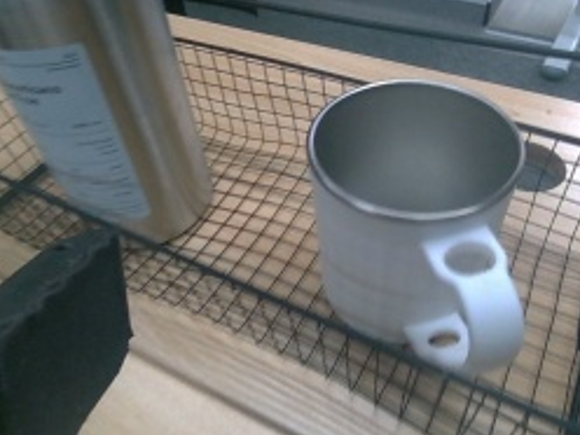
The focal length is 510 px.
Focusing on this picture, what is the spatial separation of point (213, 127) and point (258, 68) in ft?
0.287

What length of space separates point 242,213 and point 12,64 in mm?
152

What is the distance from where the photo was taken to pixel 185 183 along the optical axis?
0.990 feet

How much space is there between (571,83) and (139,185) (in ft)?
4.931

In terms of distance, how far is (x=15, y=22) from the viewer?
0.208 meters

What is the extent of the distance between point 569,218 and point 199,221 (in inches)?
8.97

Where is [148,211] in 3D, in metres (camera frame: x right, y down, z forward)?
(-0.080, -0.003, 0.291)

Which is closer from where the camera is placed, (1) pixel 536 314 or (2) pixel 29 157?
(1) pixel 536 314

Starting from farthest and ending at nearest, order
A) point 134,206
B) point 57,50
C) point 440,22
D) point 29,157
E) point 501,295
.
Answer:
1. point 440,22
2. point 29,157
3. point 134,206
4. point 57,50
5. point 501,295

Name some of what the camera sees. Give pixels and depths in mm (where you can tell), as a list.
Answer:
- basket [562, 57]
- tumbler [94, 92]: 232 mm
- mug [398, 244]: 185 mm

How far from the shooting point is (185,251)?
312mm

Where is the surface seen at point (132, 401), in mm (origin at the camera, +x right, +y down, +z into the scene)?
(-77, 90, 251)

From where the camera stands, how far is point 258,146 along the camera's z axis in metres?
0.371

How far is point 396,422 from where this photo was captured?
0.755 ft

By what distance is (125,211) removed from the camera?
286 millimetres

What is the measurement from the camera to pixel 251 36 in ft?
1.594

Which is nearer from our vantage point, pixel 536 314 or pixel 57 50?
pixel 57 50

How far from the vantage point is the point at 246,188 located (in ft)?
1.127
